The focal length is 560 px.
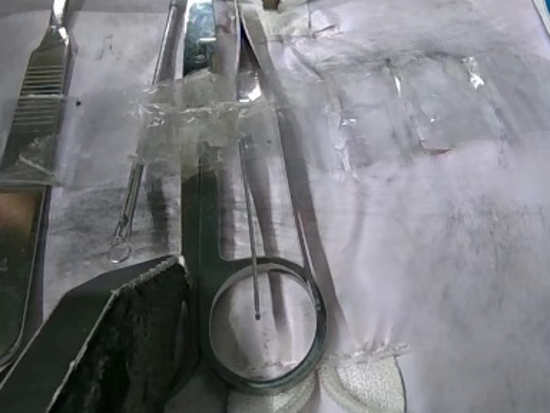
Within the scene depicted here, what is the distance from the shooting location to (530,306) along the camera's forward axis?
0.095 m

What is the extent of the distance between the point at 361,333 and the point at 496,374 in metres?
0.023

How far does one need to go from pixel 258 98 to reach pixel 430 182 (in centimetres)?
4.6

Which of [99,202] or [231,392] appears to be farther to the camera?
[99,202]

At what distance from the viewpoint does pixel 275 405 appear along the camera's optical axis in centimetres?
8.7

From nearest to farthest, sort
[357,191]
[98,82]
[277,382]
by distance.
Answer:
[277,382], [357,191], [98,82]

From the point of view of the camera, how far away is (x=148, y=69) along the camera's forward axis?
0.471ft

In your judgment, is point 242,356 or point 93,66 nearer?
point 242,356

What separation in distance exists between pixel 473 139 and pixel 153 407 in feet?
0.281

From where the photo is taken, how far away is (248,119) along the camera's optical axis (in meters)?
0.128

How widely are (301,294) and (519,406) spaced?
1.59 inches

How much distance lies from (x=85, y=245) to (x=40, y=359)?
0.045m

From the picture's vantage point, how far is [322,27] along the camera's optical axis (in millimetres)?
161

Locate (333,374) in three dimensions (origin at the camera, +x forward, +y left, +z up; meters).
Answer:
(0.090, -0.009, -0.027)

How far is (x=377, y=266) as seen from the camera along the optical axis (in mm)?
102

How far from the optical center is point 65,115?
5.22 inches

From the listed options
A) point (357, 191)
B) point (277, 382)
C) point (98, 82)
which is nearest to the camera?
point (277, 382)

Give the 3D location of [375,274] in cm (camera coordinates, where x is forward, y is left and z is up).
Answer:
(10.1, -1.8, -1.2)

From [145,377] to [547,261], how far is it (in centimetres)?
7.4

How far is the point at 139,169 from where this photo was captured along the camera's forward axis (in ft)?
0.394

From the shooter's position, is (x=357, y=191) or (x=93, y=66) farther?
(x=93, y=66)

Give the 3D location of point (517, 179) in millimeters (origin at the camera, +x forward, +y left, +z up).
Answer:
(114, -51, 6)

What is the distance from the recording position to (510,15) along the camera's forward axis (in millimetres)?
157
